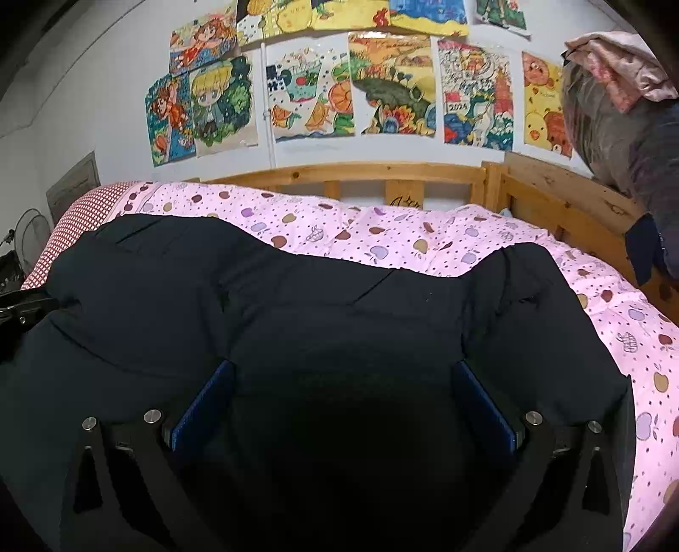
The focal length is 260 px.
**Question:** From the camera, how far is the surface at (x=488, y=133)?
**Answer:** 62.6 cm.

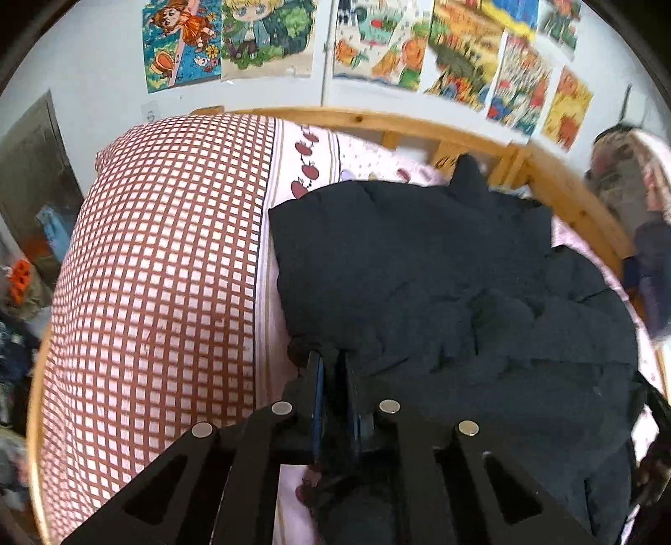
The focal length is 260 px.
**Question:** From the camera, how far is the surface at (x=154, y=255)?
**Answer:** 13.9 cm.

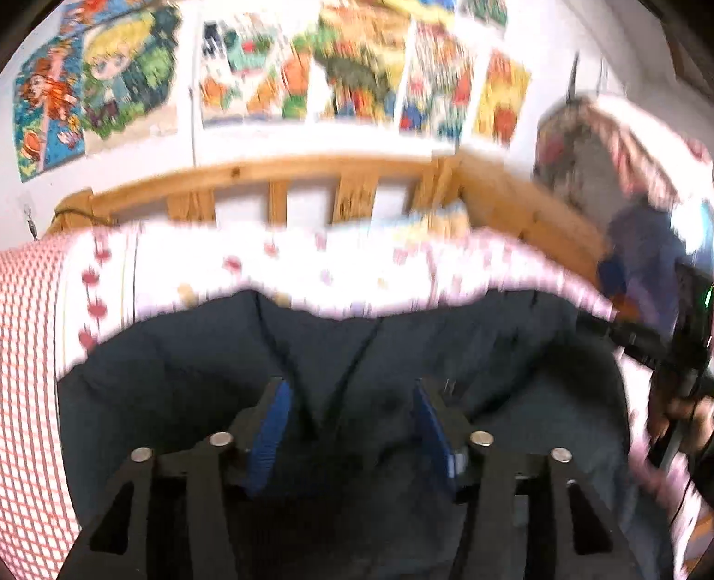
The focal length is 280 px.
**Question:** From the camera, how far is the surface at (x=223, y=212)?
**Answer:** 64.5 cm.

